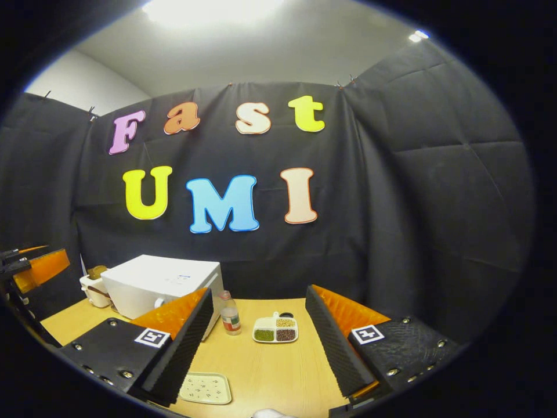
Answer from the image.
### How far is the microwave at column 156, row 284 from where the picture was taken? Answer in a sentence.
It's 42.8 cm away.

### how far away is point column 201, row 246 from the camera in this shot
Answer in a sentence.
I'd estimate 85.5 cm.

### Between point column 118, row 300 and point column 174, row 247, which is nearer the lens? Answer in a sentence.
It looks like point column 118, row 300 is nearer.

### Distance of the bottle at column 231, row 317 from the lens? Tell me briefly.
About 49.0 cm from the camera.

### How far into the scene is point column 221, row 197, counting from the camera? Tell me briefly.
87.3 cm or so.

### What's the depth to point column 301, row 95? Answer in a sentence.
I'd say 93.2 cm.

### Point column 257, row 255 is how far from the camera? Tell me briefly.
Maybe 88.4 cm.

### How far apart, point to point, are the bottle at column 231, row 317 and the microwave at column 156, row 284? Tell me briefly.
Roughly 26.3 cm.

